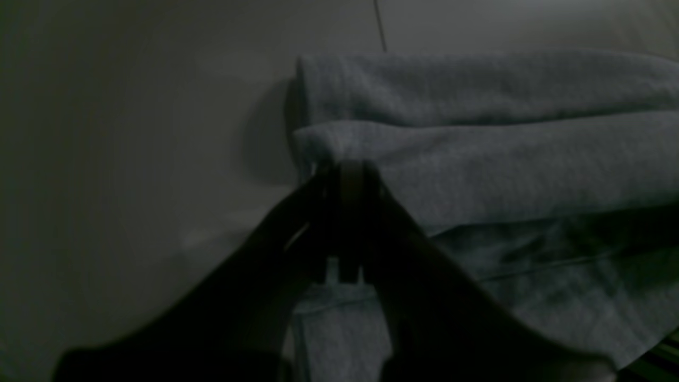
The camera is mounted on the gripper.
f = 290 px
Prompt: Is pixel (170, 267) less than 25cm out from the lens? Reply YES or NO.
Response: YES

Prompt: How much distance separates the camera from pixel (225, 19) in cm? A rough figure will do. Digits only.
Response: 14

Prompt: Tell me the distance from the camera to pixel (148, 276). Measure in cm. A rough figure will do. Digits only.
Response: 14

